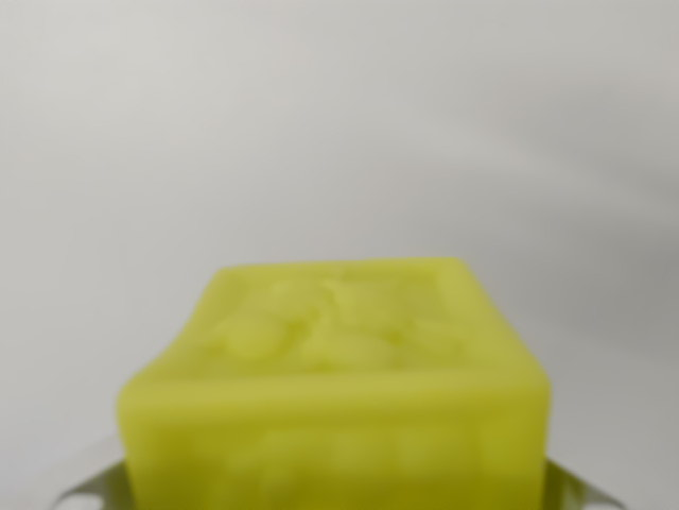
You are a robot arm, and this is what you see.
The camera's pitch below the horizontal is 73 degrees.
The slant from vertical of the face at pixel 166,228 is 90 degrees.
